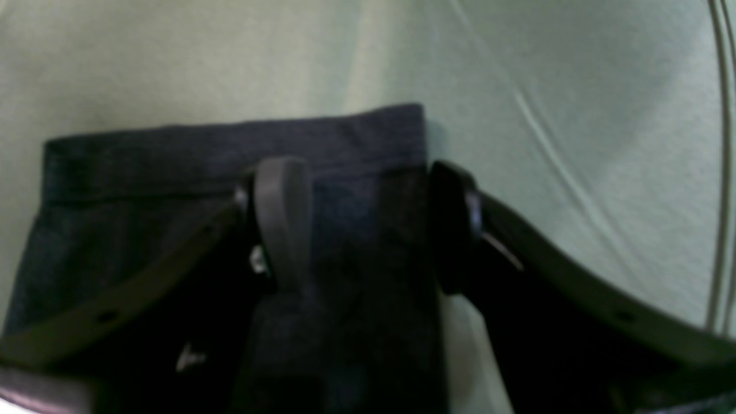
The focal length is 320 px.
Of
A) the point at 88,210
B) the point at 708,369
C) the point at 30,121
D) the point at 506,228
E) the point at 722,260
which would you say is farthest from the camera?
the point at 30,121

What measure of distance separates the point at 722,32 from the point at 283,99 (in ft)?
0.575

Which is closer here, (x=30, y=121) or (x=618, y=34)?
(x=618, y=34)

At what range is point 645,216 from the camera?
11.3 cm

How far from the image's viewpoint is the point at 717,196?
0.110 metres

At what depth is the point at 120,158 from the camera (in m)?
0.132

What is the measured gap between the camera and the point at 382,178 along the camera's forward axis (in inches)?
4.54

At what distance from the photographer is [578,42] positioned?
0.124m

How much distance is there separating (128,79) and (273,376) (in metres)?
0.162

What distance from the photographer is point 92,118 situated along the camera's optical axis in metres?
0.161

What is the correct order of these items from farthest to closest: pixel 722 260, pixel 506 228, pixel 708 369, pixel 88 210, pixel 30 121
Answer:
pixel 30 121 → pixel 88 210 → pixel 722 260 → pixel 506 228 → pixel 708 369

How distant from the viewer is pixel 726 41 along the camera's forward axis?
4.50 inches

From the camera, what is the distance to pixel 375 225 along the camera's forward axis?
4.47 inches

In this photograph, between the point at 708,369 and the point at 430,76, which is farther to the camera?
the point at 430,76

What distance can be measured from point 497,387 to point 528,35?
0.455 feet

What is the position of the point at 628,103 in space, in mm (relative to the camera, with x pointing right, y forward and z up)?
(99, 119, 40)

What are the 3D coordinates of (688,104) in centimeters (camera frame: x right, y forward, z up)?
(11.8, 11.5, 3.8)

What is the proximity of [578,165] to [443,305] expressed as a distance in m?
0.074

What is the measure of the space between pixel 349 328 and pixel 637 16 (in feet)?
0.530

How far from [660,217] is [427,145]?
88 mm

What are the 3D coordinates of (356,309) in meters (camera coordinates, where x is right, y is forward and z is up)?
(-0.004, 0.109, -0.035)

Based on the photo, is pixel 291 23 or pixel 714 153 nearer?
pixel 714 153

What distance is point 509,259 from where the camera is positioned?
71 millimetres
